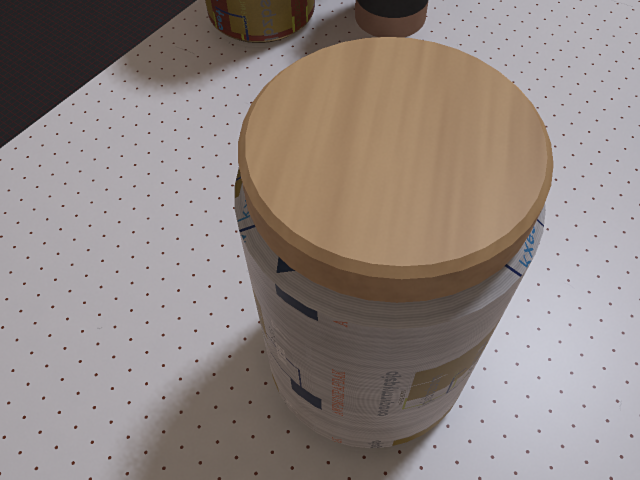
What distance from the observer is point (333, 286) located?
14.0cm

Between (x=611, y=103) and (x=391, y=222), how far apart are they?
25.9cm

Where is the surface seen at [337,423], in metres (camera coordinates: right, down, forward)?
(0.006, 0.064, 0.217)

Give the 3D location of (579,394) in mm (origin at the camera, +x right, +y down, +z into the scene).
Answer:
(106, 63, 253)

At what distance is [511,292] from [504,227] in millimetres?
28

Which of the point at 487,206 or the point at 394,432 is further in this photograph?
the point at 394,432

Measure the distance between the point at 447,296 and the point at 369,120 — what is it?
4.7 centimetres

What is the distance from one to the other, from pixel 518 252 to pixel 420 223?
3.1 centimetres

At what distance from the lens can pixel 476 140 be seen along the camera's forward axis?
0.148m

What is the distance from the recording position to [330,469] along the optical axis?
239mm

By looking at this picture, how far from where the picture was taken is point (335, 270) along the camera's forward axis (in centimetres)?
13.4

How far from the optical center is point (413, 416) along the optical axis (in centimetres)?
20.8

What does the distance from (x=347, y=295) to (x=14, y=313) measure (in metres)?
0.196

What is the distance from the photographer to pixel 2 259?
0.957 ft

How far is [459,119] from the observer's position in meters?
0.152

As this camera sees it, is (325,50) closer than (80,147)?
Yes

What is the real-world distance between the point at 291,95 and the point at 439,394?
4.14 inches

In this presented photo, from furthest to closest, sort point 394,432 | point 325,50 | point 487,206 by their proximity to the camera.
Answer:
point 394,432
point 325,50
point 487,206

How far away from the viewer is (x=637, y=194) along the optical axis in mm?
306

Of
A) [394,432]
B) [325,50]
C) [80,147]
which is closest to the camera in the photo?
[325,50]

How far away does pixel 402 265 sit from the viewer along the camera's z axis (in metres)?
0.130

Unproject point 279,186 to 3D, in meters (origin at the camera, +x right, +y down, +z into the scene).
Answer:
(-0.009, -0.012, 0.142)
